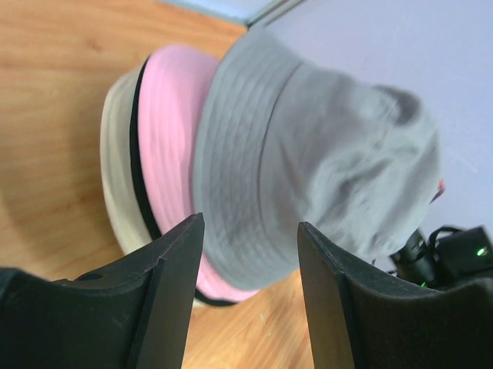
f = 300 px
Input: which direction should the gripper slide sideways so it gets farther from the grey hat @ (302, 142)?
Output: left
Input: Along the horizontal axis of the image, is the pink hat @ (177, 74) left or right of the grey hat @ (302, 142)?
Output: left
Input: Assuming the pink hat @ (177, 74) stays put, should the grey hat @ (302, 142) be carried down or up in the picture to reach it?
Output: up
